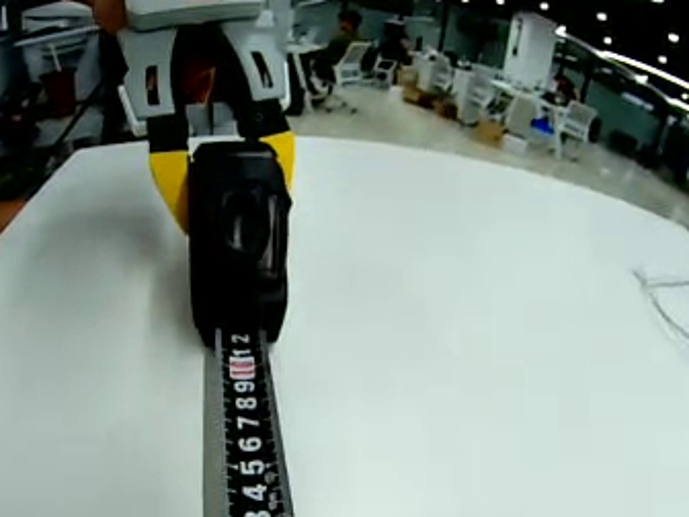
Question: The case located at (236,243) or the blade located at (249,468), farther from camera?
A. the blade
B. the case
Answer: B

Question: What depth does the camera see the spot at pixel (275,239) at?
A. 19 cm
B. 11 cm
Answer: A

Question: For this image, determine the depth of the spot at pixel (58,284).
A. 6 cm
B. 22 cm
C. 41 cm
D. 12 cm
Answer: B

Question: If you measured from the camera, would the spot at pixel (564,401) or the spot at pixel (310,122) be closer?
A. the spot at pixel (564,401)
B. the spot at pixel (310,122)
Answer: A

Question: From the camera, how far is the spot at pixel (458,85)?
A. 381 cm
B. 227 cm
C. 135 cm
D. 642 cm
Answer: A

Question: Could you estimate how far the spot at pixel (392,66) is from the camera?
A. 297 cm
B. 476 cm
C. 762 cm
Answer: B

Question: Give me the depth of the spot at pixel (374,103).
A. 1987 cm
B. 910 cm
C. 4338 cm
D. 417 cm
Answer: D

